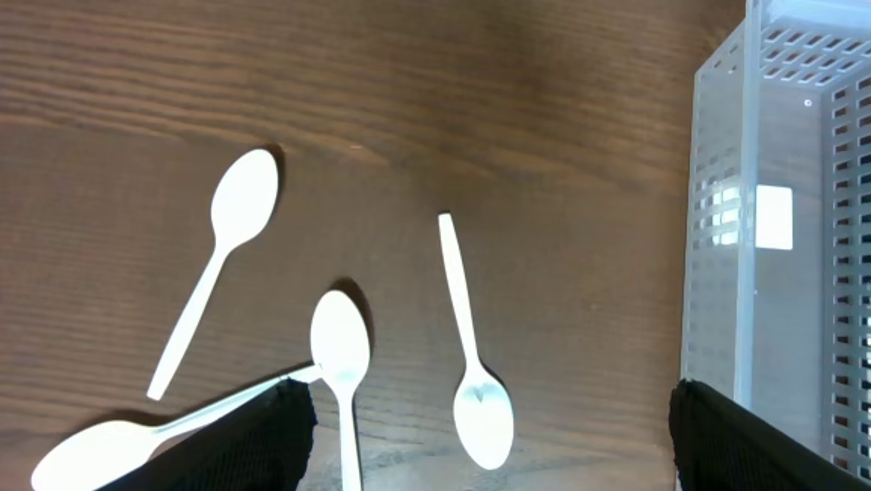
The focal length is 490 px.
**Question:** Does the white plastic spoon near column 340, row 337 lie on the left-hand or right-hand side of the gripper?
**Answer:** left

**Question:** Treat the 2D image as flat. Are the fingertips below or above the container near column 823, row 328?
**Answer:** below

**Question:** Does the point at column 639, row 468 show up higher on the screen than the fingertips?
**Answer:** no

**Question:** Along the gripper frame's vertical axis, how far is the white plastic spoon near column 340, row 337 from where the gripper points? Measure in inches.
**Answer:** down 4.9

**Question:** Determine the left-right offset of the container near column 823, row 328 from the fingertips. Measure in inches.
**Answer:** right 9.4

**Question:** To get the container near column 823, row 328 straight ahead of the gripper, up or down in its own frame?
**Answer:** down

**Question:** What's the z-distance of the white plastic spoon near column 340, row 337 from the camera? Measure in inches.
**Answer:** 12.2

